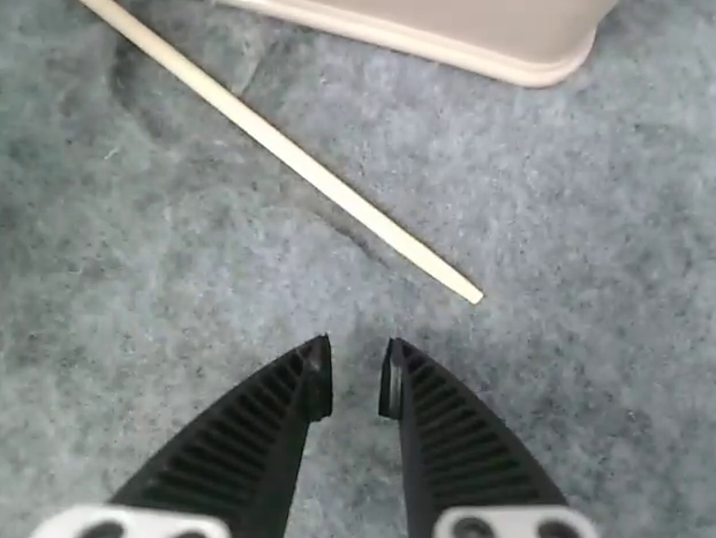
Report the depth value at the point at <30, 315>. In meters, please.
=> 0.137
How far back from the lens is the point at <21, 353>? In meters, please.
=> 0.136
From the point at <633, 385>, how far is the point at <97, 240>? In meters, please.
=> 0.148
